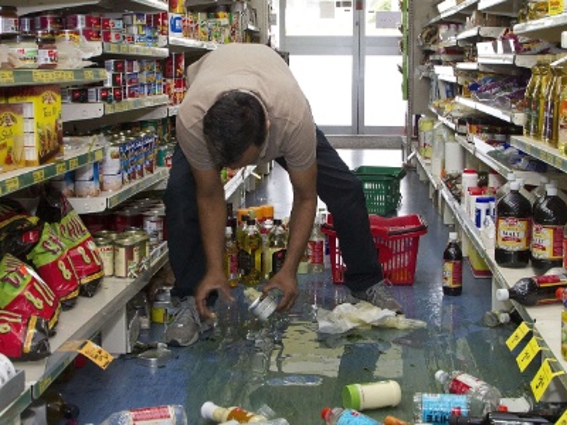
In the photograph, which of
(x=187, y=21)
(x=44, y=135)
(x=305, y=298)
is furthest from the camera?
(x=187, y=21)

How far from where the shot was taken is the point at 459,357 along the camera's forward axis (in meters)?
4.31

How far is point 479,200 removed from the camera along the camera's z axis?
5.54m

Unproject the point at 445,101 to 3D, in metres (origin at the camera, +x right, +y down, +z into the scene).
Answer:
(1.61, -1.10, 9.50)

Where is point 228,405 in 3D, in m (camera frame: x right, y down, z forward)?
(-0.21, 0.76, 3.75)

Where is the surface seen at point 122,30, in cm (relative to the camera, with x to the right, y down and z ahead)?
(-84, -96, 503)

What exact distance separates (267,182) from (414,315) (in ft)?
20.0

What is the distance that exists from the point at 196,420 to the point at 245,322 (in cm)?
137

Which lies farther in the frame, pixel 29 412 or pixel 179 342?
pixel 179 342

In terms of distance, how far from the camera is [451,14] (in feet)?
31.3

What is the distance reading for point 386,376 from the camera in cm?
407

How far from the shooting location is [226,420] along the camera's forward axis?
3444 millimetres

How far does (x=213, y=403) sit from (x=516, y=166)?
84.9 inches

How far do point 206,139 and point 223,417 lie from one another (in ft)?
3.57

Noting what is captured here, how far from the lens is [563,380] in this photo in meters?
2.98

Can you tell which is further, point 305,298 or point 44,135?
point 305,298

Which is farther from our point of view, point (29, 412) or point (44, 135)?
point (44, 135)

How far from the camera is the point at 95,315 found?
3789 mm

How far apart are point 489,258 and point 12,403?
9.05 ft

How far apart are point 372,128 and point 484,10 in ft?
28.2

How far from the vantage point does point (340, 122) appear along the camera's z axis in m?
15.6

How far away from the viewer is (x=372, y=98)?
1547cm

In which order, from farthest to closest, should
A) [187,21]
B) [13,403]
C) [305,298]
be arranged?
[187,21], [305,298], [13,403]
